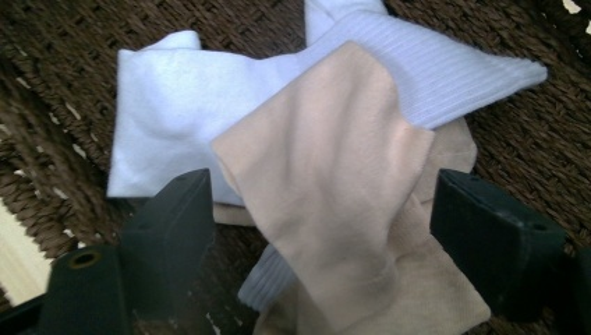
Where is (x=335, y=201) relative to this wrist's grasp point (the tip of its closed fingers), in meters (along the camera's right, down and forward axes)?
(0.007, 0.007, 0.007)

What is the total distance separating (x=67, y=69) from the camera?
179 mm

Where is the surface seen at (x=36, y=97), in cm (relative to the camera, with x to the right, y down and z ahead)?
(-15.1, -4.1, 17.6)

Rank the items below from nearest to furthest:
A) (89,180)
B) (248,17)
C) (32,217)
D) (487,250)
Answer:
(487,250)
(32,217)
(89,180)
(248,17)

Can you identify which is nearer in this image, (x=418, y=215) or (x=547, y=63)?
(x=418, y=215)

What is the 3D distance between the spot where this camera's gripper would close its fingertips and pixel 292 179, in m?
0.014

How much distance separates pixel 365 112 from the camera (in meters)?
0.116

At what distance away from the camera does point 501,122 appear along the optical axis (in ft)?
0.530

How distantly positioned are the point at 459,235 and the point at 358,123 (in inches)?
2.09

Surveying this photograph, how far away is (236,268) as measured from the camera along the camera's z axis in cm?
16.4

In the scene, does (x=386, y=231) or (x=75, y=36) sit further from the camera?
(x=75, y=36)

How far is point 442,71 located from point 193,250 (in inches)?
4.69

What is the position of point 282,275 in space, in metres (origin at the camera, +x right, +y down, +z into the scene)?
(-0.006, 0.055, 0.154)

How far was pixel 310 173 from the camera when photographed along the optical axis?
122 millimetres

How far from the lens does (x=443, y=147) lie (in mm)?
131

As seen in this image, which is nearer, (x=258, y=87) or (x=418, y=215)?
(x=418, y=215)

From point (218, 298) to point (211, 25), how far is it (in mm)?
154

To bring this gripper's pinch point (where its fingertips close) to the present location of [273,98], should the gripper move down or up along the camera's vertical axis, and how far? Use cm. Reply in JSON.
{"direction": "up", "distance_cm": 3.8}

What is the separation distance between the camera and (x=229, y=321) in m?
0.164

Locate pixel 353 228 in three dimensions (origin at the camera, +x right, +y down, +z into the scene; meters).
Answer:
(0.023, 0.024, 0.118)

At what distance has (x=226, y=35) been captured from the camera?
174mm

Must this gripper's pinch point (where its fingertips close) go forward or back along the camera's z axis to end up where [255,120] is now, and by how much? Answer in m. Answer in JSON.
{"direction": "forward", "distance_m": 0.027}

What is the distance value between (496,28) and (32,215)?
9.19 inches

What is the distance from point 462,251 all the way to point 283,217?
65 mm

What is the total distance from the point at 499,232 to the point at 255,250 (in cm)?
12.0

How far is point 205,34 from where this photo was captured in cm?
17.5

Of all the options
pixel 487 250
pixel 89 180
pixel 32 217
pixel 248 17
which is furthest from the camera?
pixel 248 17
